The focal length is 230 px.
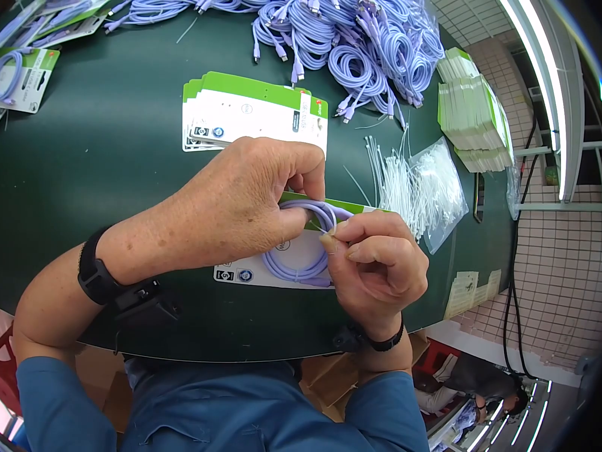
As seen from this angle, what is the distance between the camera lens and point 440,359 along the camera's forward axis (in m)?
1.486

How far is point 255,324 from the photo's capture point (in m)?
0.280

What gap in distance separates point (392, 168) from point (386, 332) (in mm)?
271

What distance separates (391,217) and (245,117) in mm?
208

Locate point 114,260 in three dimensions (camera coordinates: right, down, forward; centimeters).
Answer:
(-11.8, 2.3, 11.1)

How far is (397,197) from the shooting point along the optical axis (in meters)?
0.379

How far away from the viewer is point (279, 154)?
140 mm

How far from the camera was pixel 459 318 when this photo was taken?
1.193 metres

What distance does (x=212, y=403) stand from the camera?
0.685ft

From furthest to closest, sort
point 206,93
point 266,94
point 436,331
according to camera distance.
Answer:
point 436,331, point 266,94, point 206,93

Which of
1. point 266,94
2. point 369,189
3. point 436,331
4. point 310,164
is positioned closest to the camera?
point 310,164

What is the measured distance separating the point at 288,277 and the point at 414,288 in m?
0.118

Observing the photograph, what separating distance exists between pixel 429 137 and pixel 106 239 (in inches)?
23.05

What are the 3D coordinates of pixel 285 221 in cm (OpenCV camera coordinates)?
(-1.1, -0.4, 16.5)

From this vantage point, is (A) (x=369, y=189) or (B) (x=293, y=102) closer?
(B) (x=293, y=102)

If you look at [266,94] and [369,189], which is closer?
[266,94]

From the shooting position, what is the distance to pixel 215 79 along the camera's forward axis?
24.0 cm

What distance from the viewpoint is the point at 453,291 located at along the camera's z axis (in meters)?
0.514

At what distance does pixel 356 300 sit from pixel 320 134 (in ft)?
0.747

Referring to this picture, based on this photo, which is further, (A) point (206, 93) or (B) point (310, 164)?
(A) point (206, 93)

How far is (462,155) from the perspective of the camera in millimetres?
515

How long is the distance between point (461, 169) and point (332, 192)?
0.480 m

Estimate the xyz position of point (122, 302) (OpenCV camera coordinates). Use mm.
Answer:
(-142, 64, 138)
